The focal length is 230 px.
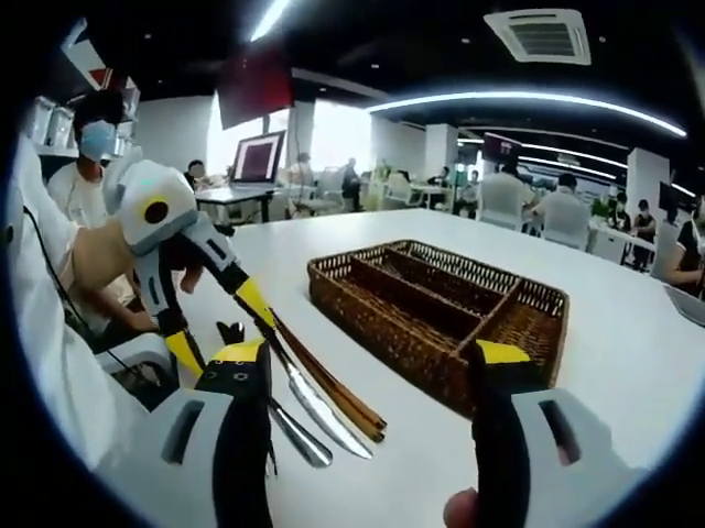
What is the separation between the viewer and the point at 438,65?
259.8cm

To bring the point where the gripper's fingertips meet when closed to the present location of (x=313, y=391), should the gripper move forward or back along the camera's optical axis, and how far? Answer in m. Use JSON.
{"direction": "forward", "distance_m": 0.053}

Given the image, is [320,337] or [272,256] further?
[272,256]

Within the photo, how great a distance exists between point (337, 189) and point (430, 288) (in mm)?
2901

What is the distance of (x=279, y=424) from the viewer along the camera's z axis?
139 mm

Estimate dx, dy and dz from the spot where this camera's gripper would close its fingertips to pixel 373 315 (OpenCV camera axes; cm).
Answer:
(-0.4, 1.6, 10.8)

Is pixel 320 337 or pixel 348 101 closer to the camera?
pixel 320 337

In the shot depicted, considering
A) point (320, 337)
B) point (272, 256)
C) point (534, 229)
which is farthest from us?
point (534, 229)

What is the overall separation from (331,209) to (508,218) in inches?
82.01

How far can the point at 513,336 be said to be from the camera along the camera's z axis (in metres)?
0.249

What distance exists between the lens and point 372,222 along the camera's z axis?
874 mm

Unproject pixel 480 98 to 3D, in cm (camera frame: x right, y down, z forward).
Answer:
(215.0, -278.6, 337.4)

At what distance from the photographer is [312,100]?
398.8 centimetres

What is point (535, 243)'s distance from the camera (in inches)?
29.58

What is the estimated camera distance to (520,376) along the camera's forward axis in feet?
0.212

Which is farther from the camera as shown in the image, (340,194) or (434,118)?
(434,118)

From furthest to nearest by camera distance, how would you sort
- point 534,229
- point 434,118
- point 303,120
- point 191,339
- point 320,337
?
point 434,118
point 303,120
point 534,229
point 320,337
point 191,339

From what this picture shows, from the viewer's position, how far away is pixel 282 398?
0.165 meters

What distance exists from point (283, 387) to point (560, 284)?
572 millimetres

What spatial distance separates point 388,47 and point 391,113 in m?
2.769

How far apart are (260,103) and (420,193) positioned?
10.882 feet

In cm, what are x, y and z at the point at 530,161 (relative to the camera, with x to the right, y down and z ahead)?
(377.7, -196.4, 416.9)

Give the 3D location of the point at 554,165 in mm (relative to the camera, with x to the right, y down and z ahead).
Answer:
(4179, -1795, 3716)

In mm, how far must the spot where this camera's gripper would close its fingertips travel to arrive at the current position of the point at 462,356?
108

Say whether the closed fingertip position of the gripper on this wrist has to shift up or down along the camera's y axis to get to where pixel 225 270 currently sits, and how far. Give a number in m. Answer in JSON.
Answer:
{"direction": "up", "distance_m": 0.036}

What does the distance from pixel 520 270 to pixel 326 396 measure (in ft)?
1.709

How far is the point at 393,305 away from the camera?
1.065 ft
